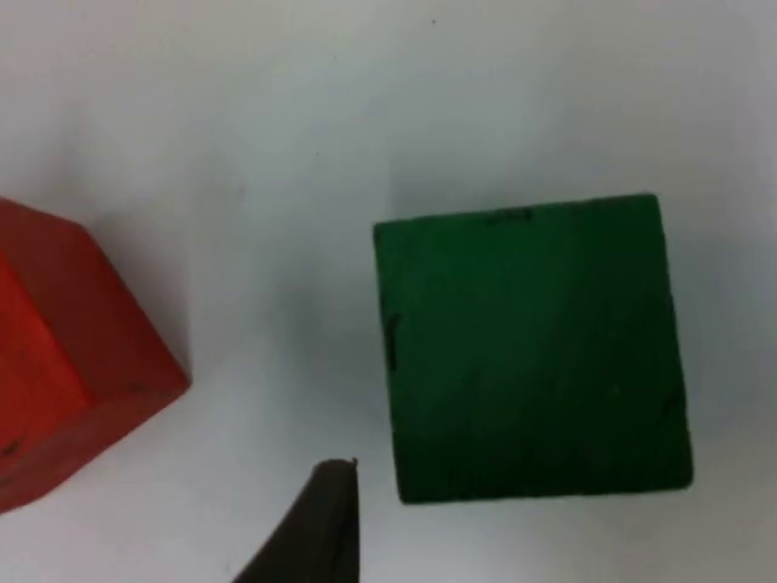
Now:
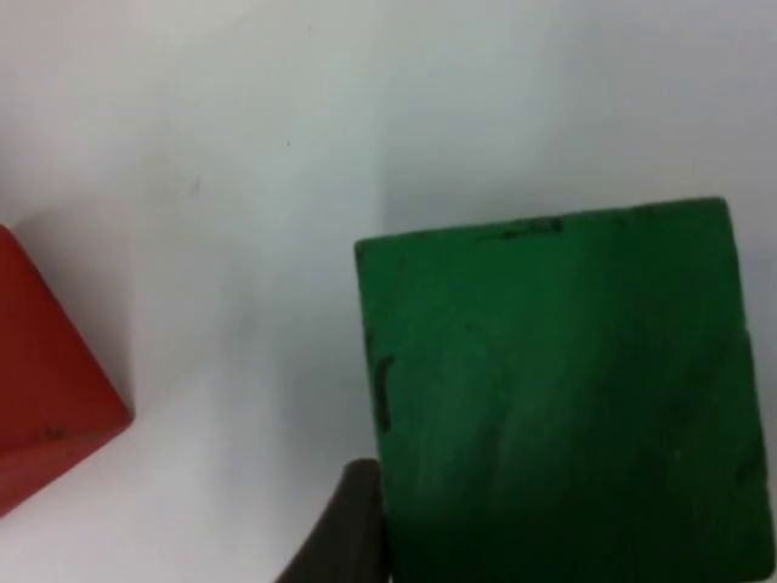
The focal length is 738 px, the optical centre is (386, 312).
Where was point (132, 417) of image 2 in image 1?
[190, 382]
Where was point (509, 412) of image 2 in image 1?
[492, 356]
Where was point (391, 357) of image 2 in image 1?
[400, 314]
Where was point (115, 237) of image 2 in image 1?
[172, 233]
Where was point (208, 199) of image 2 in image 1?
[248, 200]
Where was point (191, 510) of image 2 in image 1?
[240, 458]
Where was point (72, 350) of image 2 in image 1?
[140, 326]
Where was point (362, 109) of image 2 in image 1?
[375, 121]
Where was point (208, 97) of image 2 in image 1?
[246, 115]
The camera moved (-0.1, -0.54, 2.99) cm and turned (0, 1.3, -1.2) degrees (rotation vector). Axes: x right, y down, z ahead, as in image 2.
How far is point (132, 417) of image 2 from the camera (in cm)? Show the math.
In image 1: (190, 382)
Lens distortion: small
Without the rotation = (190, 382) rotated by (0, -1.3, 1.2) degrees = (171, 378)
Shift in x = 171 − 132 = 39 px
Pixels from centre = 171 − 386 = -215 px
Depth = (focal length × move right − pixels from centre × move ahead) ÷ shift = (738 × (-0.1) − (-215) × 2.99) ÷ 39 = (-73.8 − (-642.85)) ÷ 39 = 569.05 ÷ 39 = 14.6 cm
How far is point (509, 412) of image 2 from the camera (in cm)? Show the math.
In image 1: (492, 356)
Lens distortion: small
Without the rotation = (492, 356) rotated by (0, -1.3, 1.2) degrees = (474, 358)
Shift in y = 358 − 412 = -54 px
Pixels from centre = 358 − 312 = 46 px
Depth = (focal length × move down − pixels from centre × move ahead) ÷ shift = (738 × (-0.54) − 46 × 2.99) ÷ (-54) = (-398.52 − 137.54) ÷ (-54) = -536.06 ÷ (-54) = 9.9 cm
